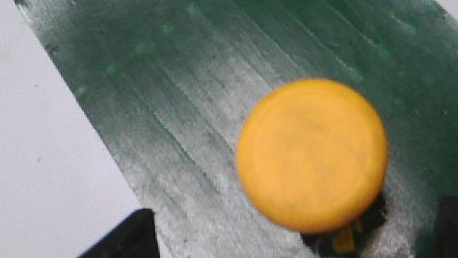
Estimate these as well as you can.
**Is the gap between the fingertips and the yellow button smaller than 1.6 inches? (yes/no)**
yes

